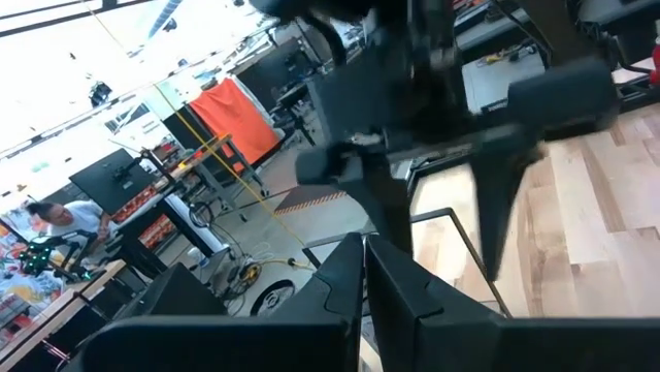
Find the distance between point 636,85 and the camera. In m, please. Digits only.
0.57
Point 217,66: how much farther than point 529,281 (m)? Digits only.
4.78
I'd like to know the distance between point 217,66 and point 84,137. In m, please. Digits only.
2.10
